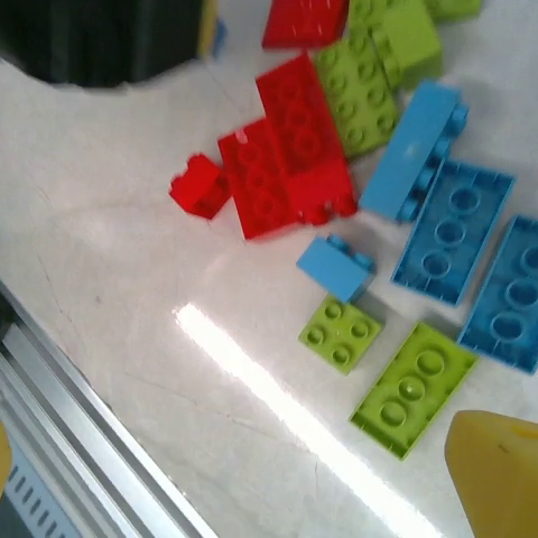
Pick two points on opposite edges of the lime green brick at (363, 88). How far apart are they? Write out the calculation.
True size ≈ 3.0 cm
Edges: (328, 101), (385, 81)
Size in the image = √((385 - 328)² + (101 - 81)²) = 60 px
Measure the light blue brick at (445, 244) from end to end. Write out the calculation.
True size ≈ 6.3 cm
Edges: (424, 294), (479, 168)
Size in the image = √((479 - 424)² + (294 - 168)²) = 137 px
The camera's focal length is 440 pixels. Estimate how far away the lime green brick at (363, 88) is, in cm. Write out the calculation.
Depth = focal length × true size / size in the image = 440 × 3.0 / 60 = 22.0 cm
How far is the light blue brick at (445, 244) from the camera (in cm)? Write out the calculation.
Depth = focal length × true size / size in the image = 440 × 6.3 / 137 = 20.2 cm
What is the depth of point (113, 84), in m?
0.187
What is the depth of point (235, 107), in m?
0.279
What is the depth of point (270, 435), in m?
0.260
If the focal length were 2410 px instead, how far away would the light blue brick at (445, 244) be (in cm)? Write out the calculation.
Depth = focal length × true size / size in the image = 2410 × 6.3 / 137 = 110.8 cm
